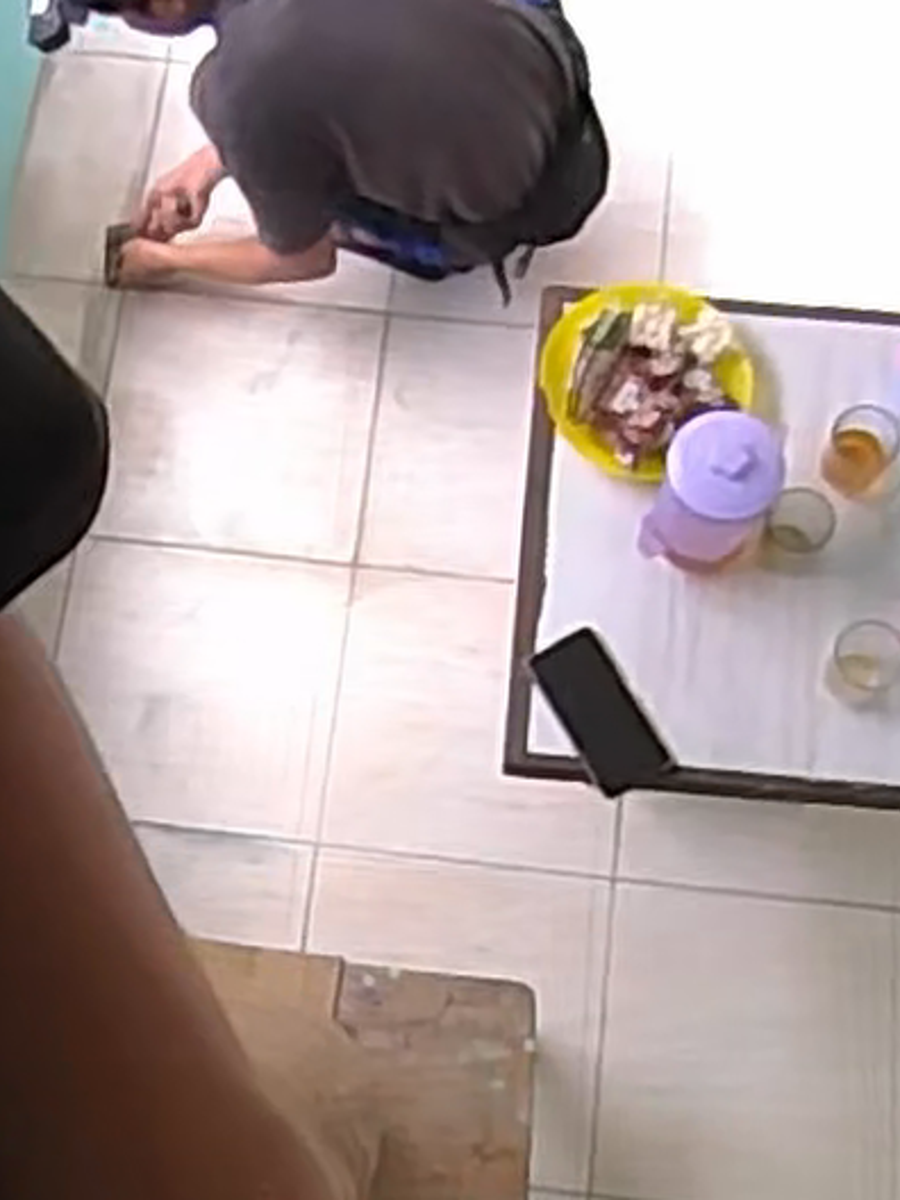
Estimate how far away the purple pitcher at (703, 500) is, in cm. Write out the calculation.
Edge pixels: (747, 412), (689, 569)
Physical size ≈ 15.8 cm
Size in pixels = sqrt((747 - 689)^2 + (569 - 412)^2) = 167 px
Focal length ≈ 1620 px
Depth = focal length * physical size / size in pixels = 1620 * 15.8 / 167 = 153.3 cm
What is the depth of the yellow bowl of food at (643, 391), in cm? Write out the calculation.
Edge pixels: (537, 383), (756, 383)
Physical size ≈ 22.5 cm
Size in pixels = 756 - 537 = 219 px
Depth = focal length * physical size / size in pixels = 1620 * 22.5 / 219 = 166.4 cm
